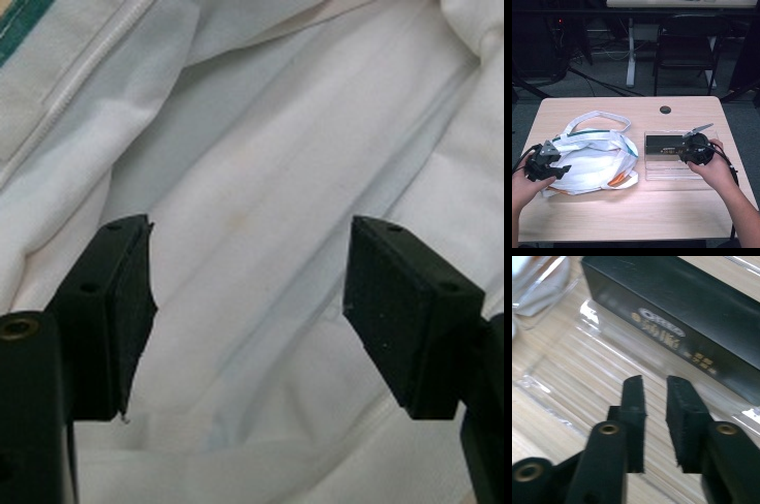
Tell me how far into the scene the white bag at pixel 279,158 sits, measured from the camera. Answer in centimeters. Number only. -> 20
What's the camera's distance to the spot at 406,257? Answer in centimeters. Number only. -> 9
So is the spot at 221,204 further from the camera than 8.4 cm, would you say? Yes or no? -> yes
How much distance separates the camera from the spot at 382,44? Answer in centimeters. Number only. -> 22
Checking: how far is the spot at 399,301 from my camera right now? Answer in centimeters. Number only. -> 9
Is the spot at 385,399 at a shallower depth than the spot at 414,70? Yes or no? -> yes
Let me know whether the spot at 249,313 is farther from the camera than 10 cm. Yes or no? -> yes
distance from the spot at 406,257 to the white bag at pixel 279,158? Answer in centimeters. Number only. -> 12
